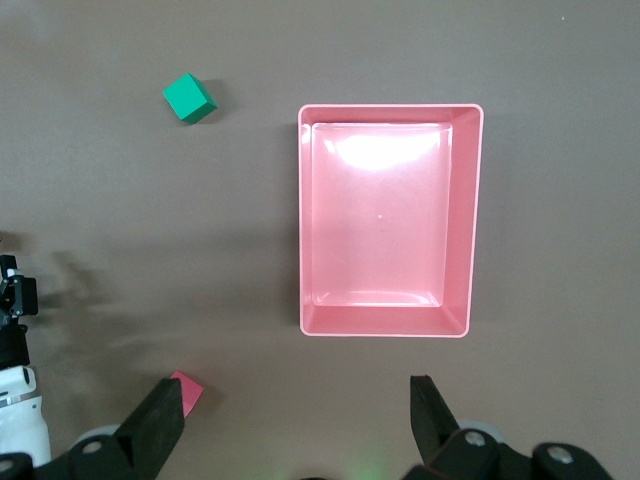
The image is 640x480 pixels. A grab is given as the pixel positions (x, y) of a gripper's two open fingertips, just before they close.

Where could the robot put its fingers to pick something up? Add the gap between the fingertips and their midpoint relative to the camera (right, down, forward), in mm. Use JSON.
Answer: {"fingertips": [[169, 115], [214, 79]], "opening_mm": 90, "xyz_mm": [-200, -219, 586]}

